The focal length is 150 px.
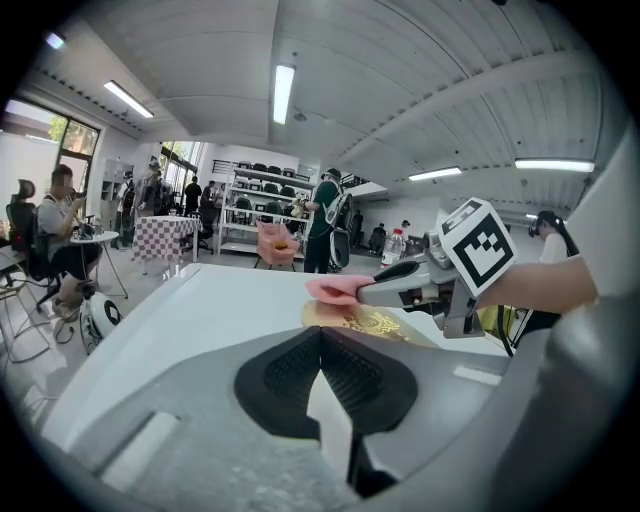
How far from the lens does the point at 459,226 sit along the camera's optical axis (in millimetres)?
113

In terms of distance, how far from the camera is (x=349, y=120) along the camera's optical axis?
2.178 meters

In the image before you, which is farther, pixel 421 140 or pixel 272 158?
pixel 272 158

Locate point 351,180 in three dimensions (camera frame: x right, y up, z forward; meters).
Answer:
(1.230, 2.838, 5.509)

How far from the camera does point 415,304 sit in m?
0.157

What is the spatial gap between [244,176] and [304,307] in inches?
154.82

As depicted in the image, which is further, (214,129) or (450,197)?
(450,197)

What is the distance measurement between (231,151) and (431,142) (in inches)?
223.25

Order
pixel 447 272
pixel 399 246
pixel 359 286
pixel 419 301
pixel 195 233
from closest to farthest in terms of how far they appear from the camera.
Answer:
1. pixel 447 272
2. pixel 419 301
3. pixel 359 286
4. pixel 399 246
5. pixel 195 233

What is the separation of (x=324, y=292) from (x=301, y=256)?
11.164 ft

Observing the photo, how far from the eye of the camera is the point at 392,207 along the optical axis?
515.5 cm

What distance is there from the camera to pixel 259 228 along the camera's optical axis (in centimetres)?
255.8

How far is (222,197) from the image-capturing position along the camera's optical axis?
9.584ft

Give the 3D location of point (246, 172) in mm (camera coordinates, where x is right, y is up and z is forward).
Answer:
(-1644, 1806, 2958)

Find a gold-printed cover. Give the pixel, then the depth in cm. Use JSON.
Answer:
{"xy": [375, 322], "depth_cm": 23.6}

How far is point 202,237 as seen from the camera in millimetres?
2681

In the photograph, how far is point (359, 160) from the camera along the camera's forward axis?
11.574 ft

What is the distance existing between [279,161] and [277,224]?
2800 millimetres
